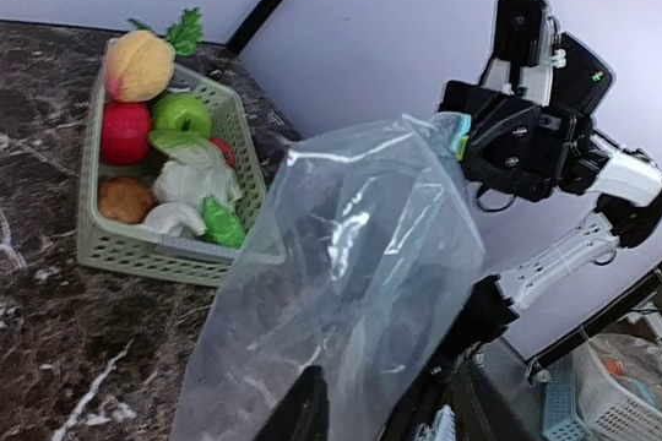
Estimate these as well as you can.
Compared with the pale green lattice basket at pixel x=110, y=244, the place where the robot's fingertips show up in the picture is lower.
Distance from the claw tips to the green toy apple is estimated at 41.5 cm.
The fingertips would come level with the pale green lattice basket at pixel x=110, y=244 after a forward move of 18.0 cm.
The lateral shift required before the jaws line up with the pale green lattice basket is 23.1 cm left.
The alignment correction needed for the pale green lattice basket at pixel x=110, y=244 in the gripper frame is 23.1 cm left and 9.9 cm down.
